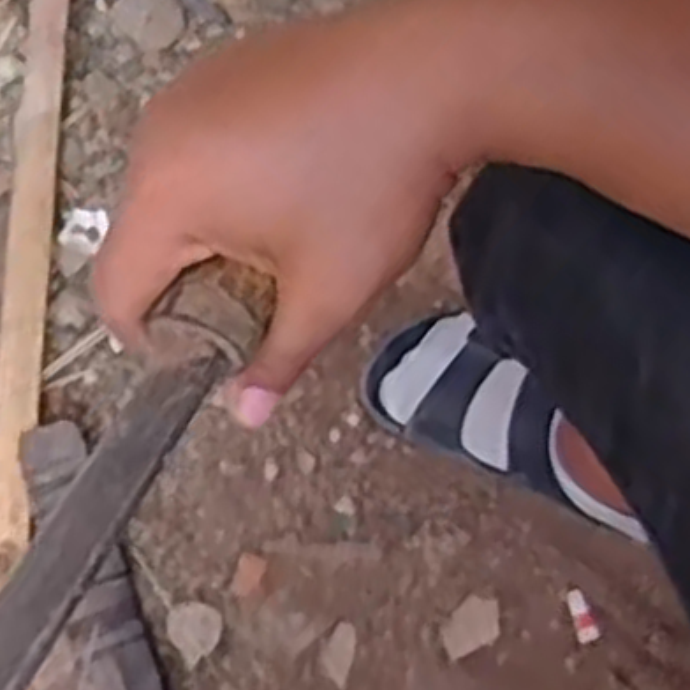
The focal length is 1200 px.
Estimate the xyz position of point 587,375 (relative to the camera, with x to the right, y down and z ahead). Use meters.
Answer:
(0.088, 0.011, 0.441)

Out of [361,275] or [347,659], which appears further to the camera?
[347,659]

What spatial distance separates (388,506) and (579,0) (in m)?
0.557

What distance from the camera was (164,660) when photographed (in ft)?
2.671

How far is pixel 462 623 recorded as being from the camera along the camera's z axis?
0.806 meters

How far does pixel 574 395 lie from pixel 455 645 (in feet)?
1.278

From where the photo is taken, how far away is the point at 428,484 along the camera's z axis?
0.838 m

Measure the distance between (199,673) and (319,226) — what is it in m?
0.543

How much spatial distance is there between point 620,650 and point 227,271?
0.531 metres

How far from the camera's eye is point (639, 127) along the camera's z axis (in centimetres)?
32.1

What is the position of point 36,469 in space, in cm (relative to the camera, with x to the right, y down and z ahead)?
(-20.3, 7.9, 82.9)

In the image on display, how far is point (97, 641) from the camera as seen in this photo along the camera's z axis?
790mm

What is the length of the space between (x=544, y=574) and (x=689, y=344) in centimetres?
43.3

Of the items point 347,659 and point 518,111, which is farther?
point 347,659

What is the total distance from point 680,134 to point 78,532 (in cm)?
19.2

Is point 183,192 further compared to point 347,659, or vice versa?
point 347,659

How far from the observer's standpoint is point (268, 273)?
356 millimetres

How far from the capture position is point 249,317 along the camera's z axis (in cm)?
35.1

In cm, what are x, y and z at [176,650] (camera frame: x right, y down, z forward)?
(-10.6, 19.1, 81.3)

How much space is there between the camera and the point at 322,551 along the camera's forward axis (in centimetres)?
82.9

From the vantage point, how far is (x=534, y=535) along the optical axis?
0.815 m
